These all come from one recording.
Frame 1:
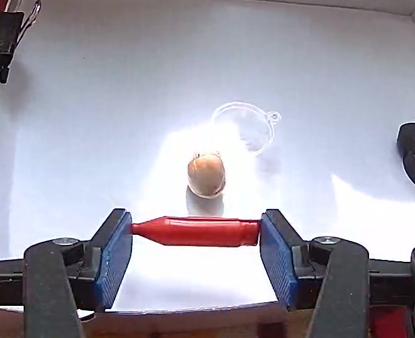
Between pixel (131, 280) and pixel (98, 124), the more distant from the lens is pixel (98, 124).
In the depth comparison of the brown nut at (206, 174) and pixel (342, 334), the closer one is pixel (342, 334).
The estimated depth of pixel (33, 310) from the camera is eight centimetres.
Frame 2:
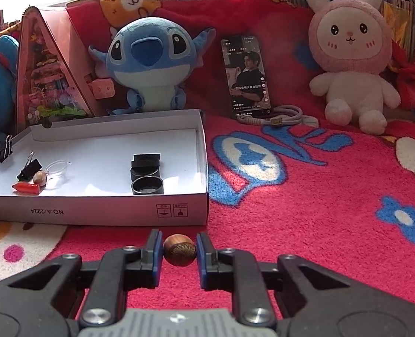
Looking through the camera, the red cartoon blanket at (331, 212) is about twenty-five centimetres away.
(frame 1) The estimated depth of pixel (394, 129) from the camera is twenty-seven centimetres.
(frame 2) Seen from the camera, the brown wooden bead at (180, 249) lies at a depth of twelve centimetres.
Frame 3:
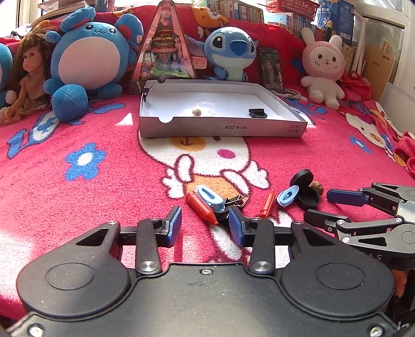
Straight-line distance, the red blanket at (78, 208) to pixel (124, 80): thirty-nine centimetres.
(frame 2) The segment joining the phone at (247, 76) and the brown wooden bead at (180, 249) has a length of forty-four centimetres.
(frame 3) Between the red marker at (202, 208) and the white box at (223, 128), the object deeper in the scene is the white box.
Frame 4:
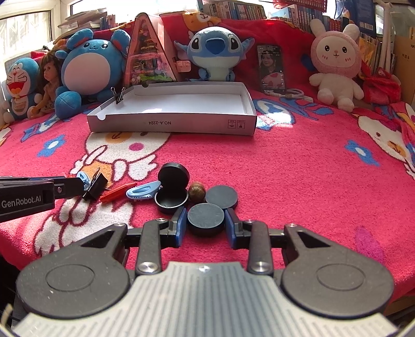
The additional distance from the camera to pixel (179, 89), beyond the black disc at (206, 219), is thirty-four centimetres.
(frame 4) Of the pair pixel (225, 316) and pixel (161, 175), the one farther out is pixel (161, 175).
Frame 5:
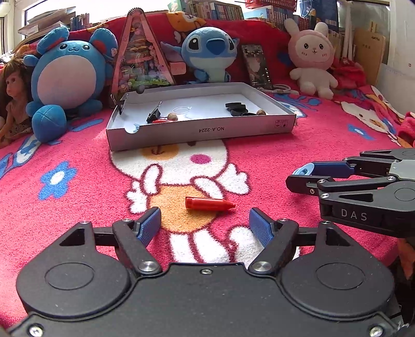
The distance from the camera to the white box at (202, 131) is twenty-seven centimetres.
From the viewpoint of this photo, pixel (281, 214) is eighteen centimetres away.
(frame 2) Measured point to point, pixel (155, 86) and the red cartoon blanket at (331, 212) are thirty-two centimetres apart.
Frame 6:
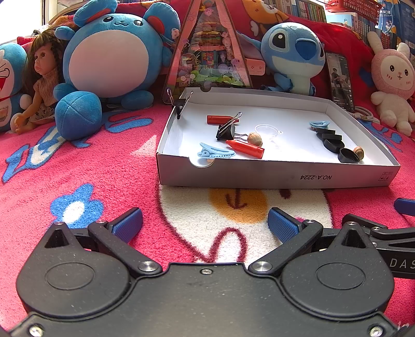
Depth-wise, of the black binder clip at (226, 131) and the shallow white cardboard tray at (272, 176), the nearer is the shallow white cardboard tray.
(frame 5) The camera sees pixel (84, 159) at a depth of twenty-four centimetres.
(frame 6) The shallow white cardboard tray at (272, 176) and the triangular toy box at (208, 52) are twenty-eight centimetres apart.
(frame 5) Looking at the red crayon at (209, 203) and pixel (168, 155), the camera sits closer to the red crayon at (209, 203).
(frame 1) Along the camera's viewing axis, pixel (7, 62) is twenty-one centimetres out.
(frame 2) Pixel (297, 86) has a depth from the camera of fifty-one centimetres.
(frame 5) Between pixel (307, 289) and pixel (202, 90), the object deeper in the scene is pixel (202, 90).
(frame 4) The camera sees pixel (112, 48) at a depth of forty-four centimetres.
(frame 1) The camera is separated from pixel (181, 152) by twenty-three centimetres.
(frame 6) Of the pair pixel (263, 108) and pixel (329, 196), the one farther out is pixel (263, 108).
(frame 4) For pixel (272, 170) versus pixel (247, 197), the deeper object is pixel (272, 170).
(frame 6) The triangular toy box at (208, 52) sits thirty-two centimetres from the camera.
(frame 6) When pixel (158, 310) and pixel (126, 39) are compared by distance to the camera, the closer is pixel (158, 310).
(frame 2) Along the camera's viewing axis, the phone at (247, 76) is forty-nine centimetres out.
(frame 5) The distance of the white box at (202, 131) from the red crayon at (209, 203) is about thirteen centimetres.
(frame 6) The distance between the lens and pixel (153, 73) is thirty-three centimetres.
